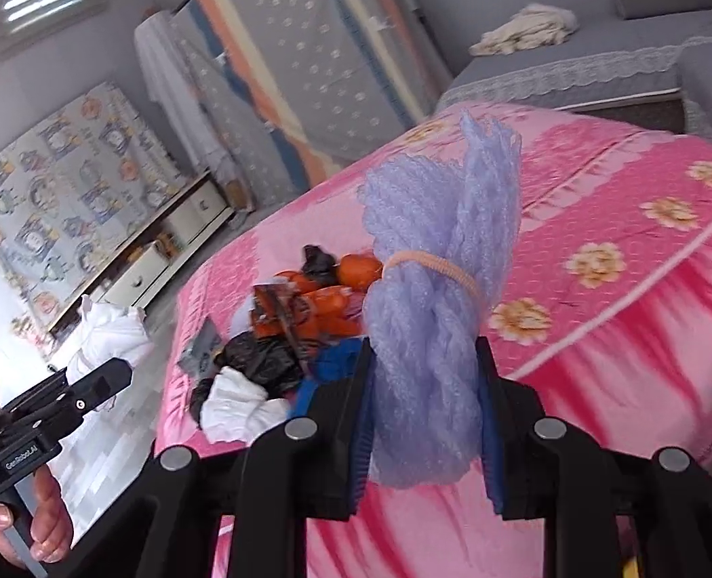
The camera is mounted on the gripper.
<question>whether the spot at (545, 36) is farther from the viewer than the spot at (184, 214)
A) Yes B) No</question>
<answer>B</answer>
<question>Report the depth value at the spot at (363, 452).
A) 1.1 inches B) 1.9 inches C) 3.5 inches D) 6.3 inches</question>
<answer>C</answer>
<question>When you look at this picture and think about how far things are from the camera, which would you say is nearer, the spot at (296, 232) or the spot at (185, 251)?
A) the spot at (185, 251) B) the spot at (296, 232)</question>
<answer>B</answer>
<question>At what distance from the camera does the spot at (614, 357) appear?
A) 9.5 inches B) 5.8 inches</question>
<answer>A</answer>
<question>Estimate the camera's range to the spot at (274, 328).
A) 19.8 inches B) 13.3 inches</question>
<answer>B</answer>
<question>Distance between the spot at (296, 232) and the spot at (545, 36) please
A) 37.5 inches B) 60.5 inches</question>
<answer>B</answer>
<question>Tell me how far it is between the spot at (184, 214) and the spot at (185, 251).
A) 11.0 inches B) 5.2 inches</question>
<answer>A</answer>
